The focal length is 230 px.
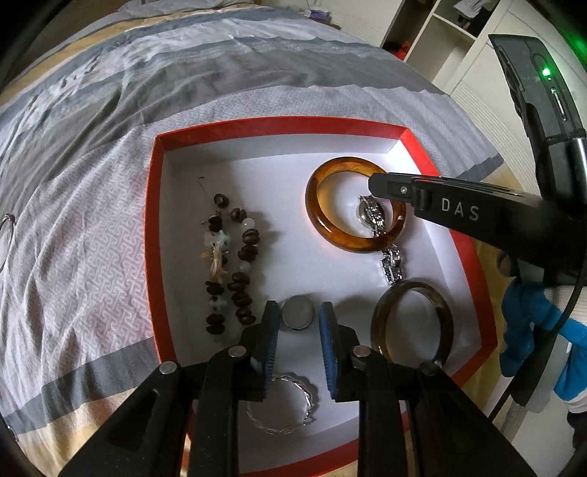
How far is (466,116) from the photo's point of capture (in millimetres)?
346

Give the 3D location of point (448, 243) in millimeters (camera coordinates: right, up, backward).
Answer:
(125, 5, -158)

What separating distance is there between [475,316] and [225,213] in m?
0.205

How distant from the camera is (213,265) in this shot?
120 millimetres

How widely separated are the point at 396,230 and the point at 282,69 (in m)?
0.260

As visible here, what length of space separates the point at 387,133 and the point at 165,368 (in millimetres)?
222

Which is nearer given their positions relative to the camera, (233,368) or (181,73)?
(233,368)

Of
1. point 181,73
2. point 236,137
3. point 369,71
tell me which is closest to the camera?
point 236,137

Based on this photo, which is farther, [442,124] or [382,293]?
[442,124]

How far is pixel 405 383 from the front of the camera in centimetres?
6.0

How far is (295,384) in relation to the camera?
0.375 feet

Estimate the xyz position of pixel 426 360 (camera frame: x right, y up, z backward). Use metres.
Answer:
(0.096, -0.082, -0.135)

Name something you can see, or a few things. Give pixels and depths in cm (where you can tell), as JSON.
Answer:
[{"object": "red box", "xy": [152, 235], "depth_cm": 9.5}, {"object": "small silver ring", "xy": [296, 311]}]

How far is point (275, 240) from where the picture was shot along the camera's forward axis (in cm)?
14.2

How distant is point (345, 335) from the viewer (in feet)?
0.292

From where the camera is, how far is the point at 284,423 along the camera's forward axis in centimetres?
10.4

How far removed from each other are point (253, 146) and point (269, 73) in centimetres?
16.2

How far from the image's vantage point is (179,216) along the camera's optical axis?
13.1 centimetres
